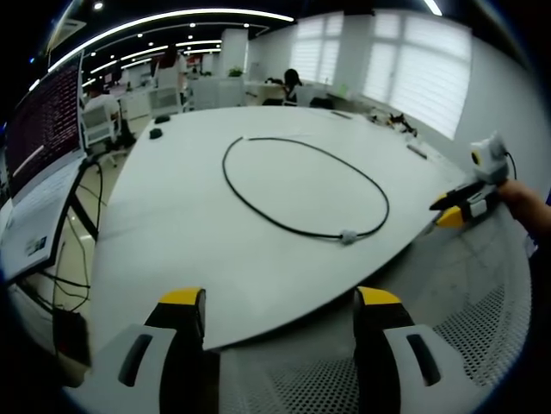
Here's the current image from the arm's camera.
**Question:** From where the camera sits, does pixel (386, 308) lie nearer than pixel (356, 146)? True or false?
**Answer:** true

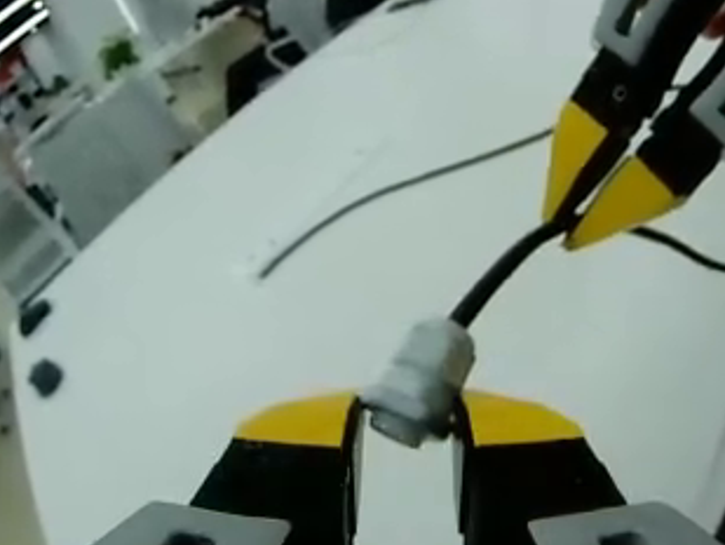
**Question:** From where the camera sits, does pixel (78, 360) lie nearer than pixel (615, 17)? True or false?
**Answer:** false

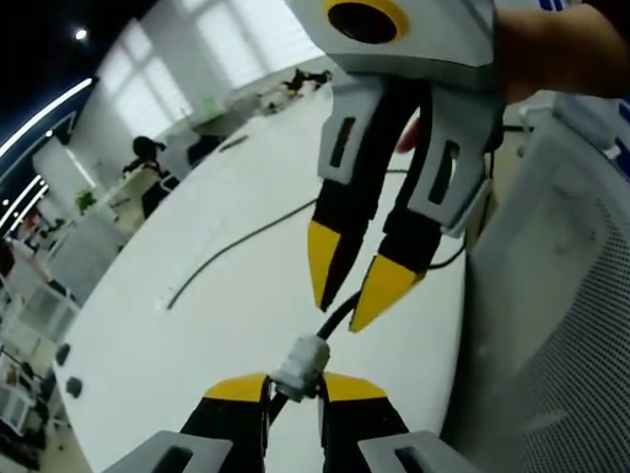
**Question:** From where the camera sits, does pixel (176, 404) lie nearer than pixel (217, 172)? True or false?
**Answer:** true

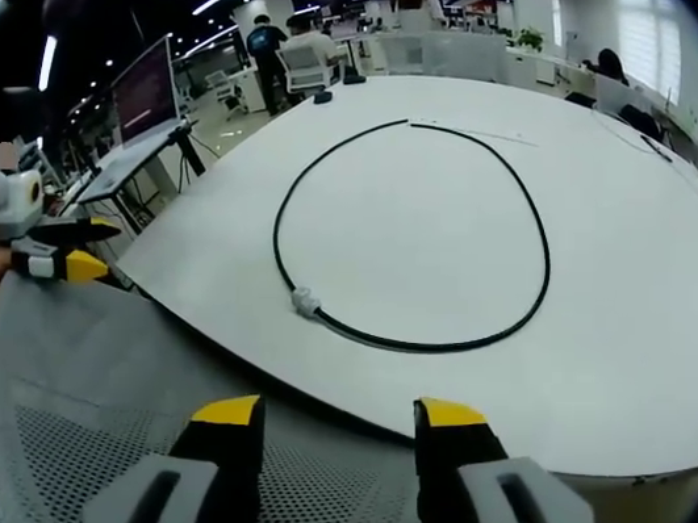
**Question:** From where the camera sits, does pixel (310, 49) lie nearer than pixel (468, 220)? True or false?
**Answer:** false

